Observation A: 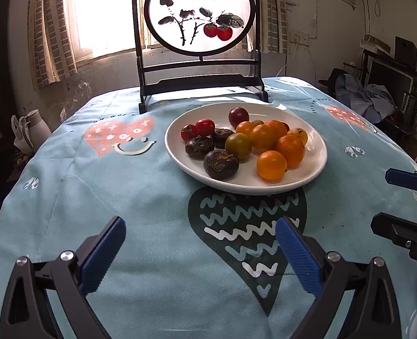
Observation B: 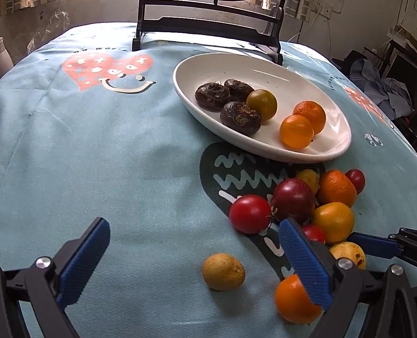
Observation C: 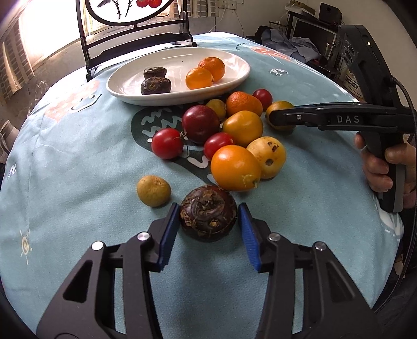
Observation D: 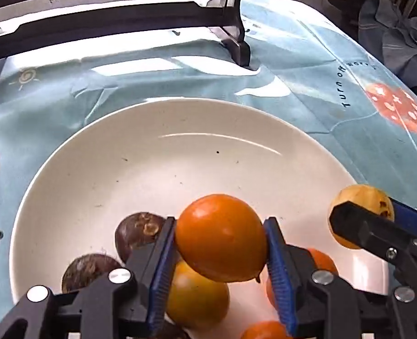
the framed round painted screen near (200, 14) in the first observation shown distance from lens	37.3 cm
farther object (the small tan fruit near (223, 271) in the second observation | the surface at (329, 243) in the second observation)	the surface at (329, 243) in the second observation
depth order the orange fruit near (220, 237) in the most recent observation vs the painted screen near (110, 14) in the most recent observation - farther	the painted screen
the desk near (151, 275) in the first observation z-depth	14.8 cm
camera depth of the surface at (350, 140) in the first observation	30.7 cm
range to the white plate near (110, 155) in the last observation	21.3 cm
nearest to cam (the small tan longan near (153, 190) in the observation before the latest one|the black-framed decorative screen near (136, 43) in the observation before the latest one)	the small tan longan
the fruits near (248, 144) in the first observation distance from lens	25.2 cm
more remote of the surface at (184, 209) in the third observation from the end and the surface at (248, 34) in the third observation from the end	the surface at (248, 34) in the third observation from the end
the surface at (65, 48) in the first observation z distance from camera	66.0 cm
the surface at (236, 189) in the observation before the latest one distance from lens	11.3 cm
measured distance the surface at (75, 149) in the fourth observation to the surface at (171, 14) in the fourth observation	24.4 cm
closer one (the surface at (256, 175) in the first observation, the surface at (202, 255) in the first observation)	the surface at (202, 255) in the first observation
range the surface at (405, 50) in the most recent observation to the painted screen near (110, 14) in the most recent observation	98.4 cm
